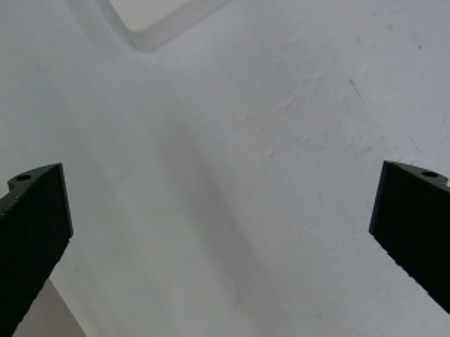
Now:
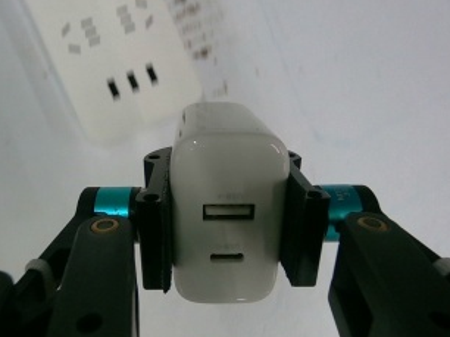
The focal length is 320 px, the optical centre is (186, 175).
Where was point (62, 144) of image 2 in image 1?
[106, 57]
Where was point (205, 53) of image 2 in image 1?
out of view
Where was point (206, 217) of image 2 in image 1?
moved
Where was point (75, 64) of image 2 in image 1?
out of view
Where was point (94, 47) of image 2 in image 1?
out of view
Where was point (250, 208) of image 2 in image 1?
moved
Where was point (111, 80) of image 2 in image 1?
out of view
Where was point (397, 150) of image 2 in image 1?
out of view
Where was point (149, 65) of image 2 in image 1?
out of view
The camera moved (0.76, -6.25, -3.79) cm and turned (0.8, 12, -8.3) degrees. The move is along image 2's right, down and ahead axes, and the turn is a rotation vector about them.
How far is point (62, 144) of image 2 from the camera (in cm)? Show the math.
In image 1: (106, 57)
Lens distortion: small
Corrected for the turn = (106, 57) rotated by (-0.8, -12, 8.3) degrees = (50, 38)
Parallax in y = 38 − 144 = -106 px
Pixels from centre = 38 − 175 = -137 px
Depth = (focal length × move down − pixels from centre × move ahead) / parallax = (320 × (-6.25) − (-137) × (-3.79)) / (-106) = (-2000 − 519.23) / (-106) = -2519.23 / (-106) = 23.8 cm
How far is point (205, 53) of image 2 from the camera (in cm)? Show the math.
In image 1: out of view, so can't triangulate
Estimated depth ≈ 25.3 cm
